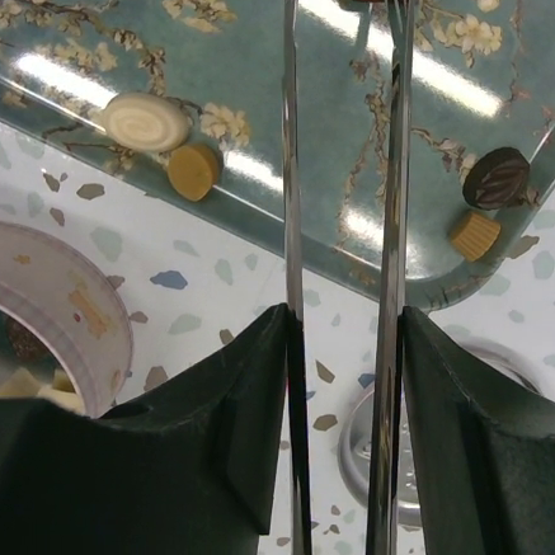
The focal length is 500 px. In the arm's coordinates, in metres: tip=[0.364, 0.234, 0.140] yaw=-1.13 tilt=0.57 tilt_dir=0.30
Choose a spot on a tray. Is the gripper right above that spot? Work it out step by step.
Tray: pixel (535, 33)
Going straight down, the gripper lands at: (326, 221)
Error right in the image ≈ 0.101 m
Error up in the image ≈ 0.093 m
Image right, in the arm's axes = (cos(yaw), sin(yaw)) = (cos(-1.13), sin(-1.13)) = (0.427, -0.904)
Image up, in the arm's axes = (-sin(yaw), cos(yaw)) = (0.904, 0.427)
Move = error right · image right + error up · image up = 0.101 · (0.427, -0.904) + 0.093 · (0.904, 0.427) = (0.127, -0.052) m
Goal = tip + move = (0.364, 0.234) + (0.127, -0.052) = (0.491, 0.182) m
Distance to move = √(0.127² + (-0.052)²) = 0.137 m
Lined up (within 0.02 m)? 0.137 ≥ 0.02, so no
